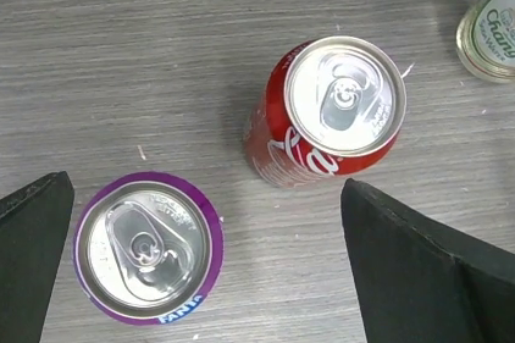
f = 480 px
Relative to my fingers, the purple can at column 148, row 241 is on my left.
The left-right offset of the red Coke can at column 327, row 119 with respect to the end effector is 51mm to the right.
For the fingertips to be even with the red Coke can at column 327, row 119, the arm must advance 53mm.
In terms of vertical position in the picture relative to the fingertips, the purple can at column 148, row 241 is further down.
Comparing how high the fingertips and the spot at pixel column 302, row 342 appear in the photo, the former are higher.
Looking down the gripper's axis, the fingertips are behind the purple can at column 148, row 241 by 7mm.
